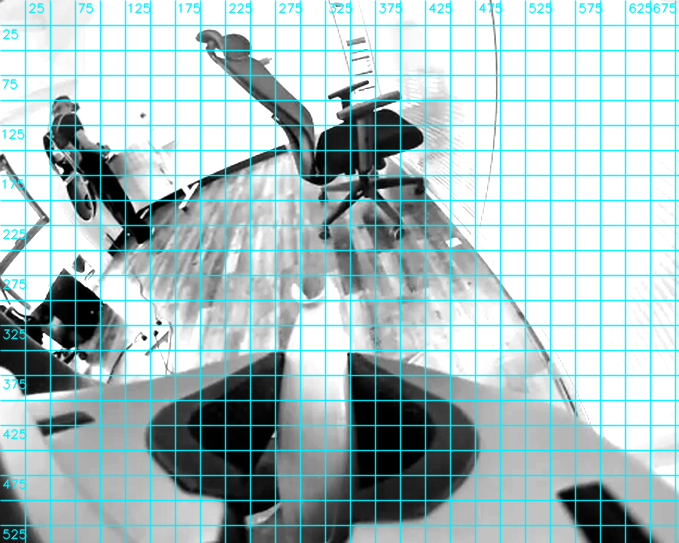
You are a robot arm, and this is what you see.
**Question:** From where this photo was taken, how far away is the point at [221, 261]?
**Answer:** approximately 1.35 m

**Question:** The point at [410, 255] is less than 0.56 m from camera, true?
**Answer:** no

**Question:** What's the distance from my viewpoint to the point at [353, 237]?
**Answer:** approximately 1.19 m

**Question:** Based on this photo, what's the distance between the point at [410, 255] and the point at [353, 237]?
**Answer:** approximately 0.33 m

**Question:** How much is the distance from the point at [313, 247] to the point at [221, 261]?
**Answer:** approximately 0.65 m

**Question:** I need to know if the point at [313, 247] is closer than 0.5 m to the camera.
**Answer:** no

